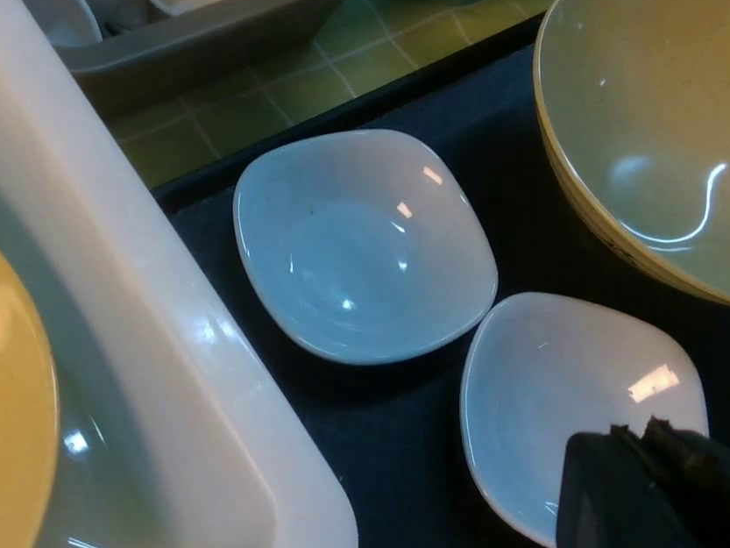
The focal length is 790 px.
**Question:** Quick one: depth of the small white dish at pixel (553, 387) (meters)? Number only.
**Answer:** 0.412

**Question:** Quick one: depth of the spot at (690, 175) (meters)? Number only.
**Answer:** 0.488

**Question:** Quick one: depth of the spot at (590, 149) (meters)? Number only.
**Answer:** 0.474

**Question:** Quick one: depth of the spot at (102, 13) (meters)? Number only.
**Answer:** 0.404

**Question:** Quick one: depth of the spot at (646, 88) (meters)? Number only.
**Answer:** 0.486

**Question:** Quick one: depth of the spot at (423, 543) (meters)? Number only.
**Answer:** 0.366

